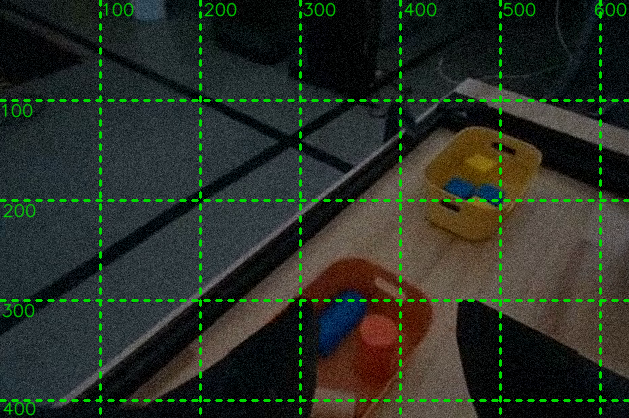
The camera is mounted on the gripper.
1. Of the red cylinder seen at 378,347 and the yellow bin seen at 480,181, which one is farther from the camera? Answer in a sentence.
In this photo, of the yellow bin seen at 480,181 and the red cylinder seen at 378,347, the more distant one is the yellow bin.
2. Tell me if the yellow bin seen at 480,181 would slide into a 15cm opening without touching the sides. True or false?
true
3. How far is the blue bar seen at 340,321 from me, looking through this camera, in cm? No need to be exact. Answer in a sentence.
The blue bar seen at 340,321 appears at a camera distance of 39cm.
